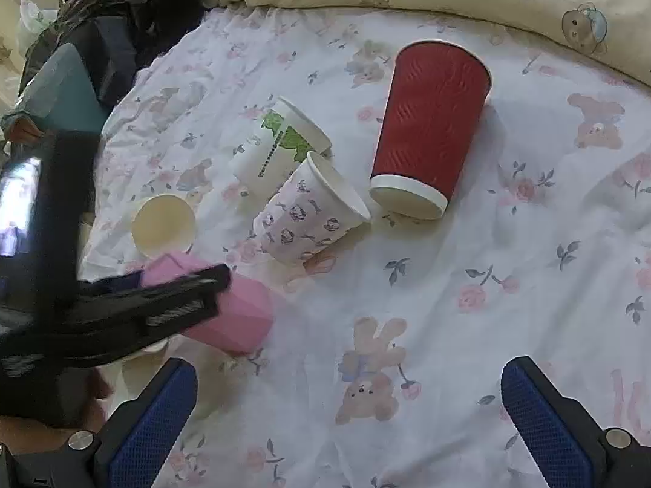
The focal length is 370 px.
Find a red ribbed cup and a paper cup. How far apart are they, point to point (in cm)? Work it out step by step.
Red ribbed cup: at (439, 89), depth ≈ 25.3 cm
Paper cup: at (314, 209), depth ≈ 25.9 cm
Difference in the image plane ≈ 12.9 cm
Depth difference = 25.9 - 25.3 = 0.6 cm
Distance = √(difference in the image plane² + depth difference²) = √(12.9² + 0.6²) = 12.9 cm
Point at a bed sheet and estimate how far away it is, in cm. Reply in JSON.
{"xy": [610, 239], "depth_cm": 21.0}
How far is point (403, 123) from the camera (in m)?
0.265
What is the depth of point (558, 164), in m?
0.249
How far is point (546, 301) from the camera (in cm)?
21.6
